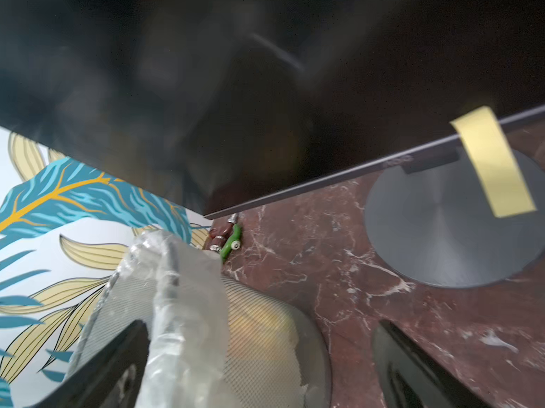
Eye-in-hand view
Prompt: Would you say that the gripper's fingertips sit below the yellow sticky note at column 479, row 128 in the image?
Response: yes

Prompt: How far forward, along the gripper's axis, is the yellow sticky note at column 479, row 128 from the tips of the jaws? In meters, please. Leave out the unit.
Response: 0.103

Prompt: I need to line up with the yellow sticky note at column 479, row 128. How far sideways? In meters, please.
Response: right by 0.150

